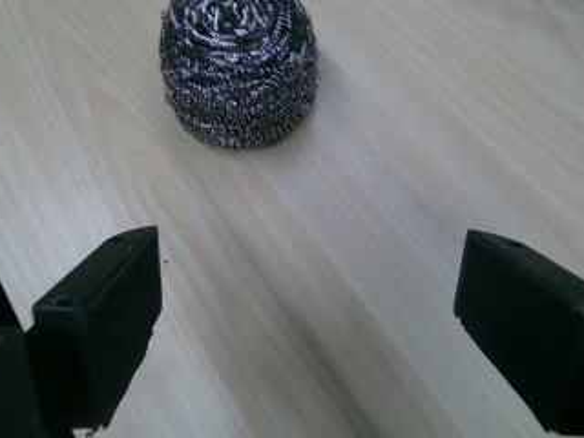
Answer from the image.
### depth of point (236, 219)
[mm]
about 154 millimetres

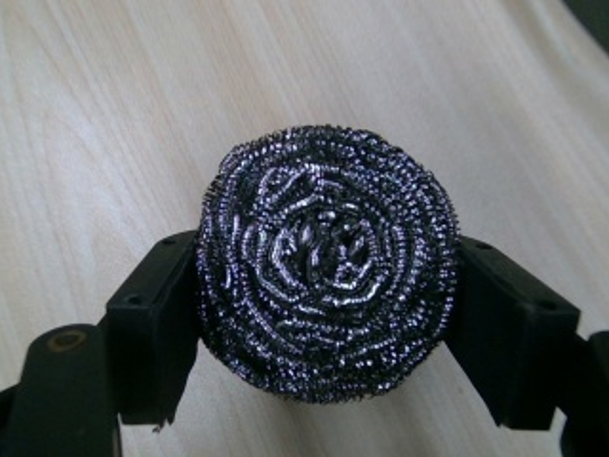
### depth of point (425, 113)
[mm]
about 134 millimetres

